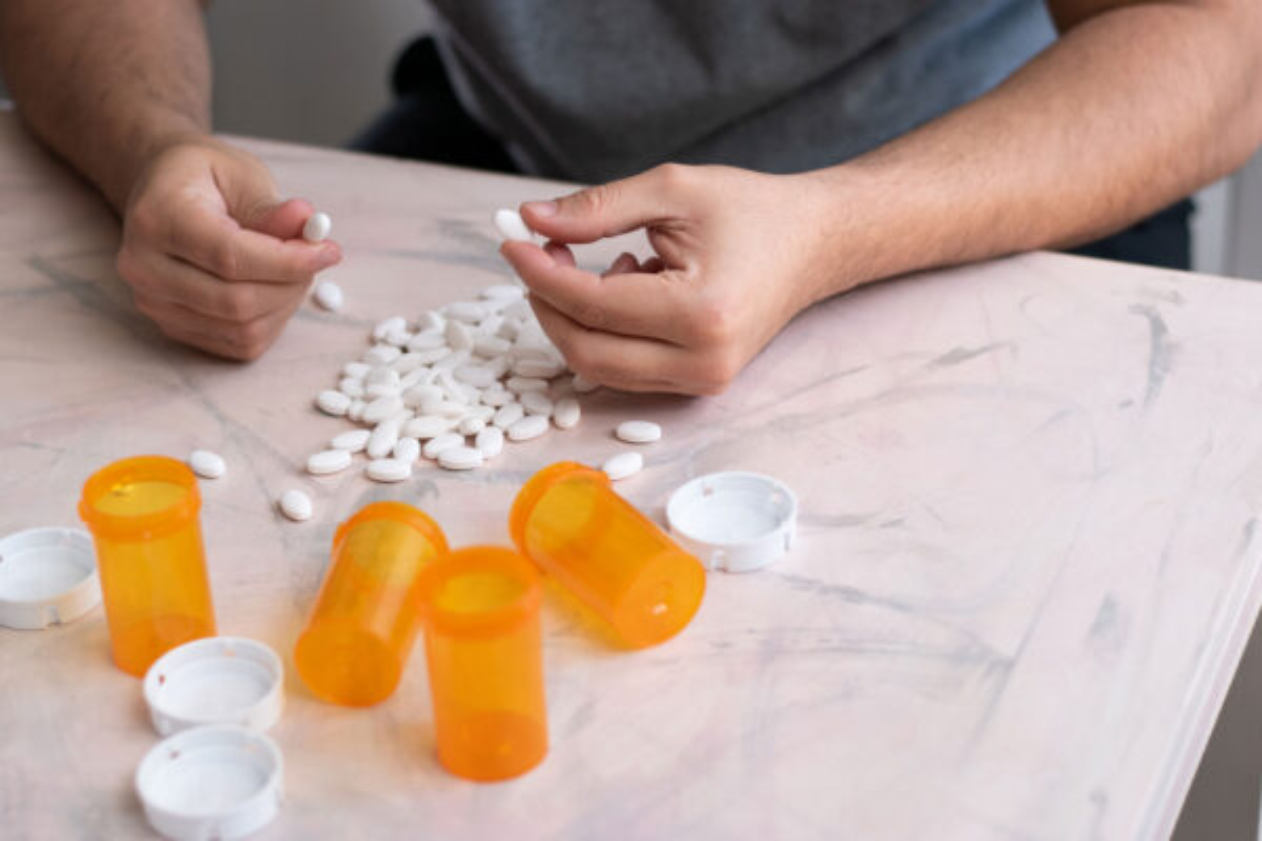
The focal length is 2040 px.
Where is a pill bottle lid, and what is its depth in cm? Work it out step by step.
Position in the image: (215, 686)
Opposite edges: (146, 692), (282, 680)
Apparent size = sqrt((282 - 146)**2 + (692 - 680)**2) = 137 px
Real size ~ 3.9 cm
Distance from the camera = focal length * real size / apparent size = 2040 * 3.9 / 137 = 58.1 cm
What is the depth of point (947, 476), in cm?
66.6
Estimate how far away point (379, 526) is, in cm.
61.0
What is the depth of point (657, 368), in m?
0.70
